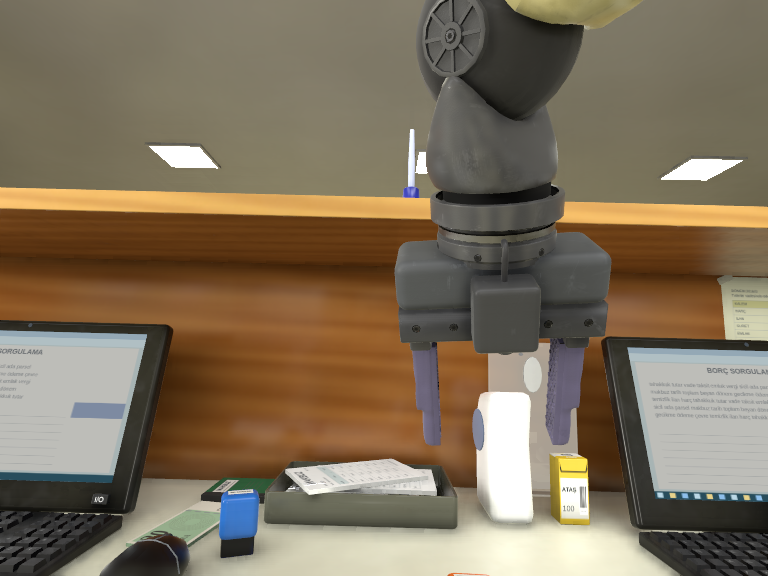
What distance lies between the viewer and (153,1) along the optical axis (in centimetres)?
288.9

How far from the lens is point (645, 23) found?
2.963 metres

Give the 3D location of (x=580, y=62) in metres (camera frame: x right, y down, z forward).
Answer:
(1.498, -1.719, 3.371)

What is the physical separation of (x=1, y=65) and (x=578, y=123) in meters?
5.029

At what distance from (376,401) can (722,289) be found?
649mm

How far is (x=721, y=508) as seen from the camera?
555 mm

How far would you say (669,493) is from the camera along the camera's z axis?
561 millimetres

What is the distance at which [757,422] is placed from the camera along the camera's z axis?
1.951 feet

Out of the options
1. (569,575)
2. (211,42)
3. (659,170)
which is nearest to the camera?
(569,575)

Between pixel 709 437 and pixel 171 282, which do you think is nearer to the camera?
pixel 709 437

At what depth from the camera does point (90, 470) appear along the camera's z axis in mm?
568

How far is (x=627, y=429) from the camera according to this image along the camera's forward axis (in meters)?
0.591

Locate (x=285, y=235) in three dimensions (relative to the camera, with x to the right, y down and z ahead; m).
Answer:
(-0.134, -0.072, 0.604)

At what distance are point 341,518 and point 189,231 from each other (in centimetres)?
42.5

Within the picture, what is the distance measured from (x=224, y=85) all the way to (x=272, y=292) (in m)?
3.658

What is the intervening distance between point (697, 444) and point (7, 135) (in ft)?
21.196

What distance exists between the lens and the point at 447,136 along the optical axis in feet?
0.662

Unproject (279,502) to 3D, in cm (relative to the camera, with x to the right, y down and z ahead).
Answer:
(-13.4, 27.4, 56.5)

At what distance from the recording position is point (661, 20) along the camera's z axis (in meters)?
2.933

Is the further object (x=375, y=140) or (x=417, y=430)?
(x=375, y=140)

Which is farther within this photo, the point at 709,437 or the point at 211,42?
the point at 211,42

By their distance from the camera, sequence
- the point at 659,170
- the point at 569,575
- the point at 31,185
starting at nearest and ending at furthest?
the point at 569,575, the point at 659,170, the point at 31,185

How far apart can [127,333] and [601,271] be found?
0.639 metres
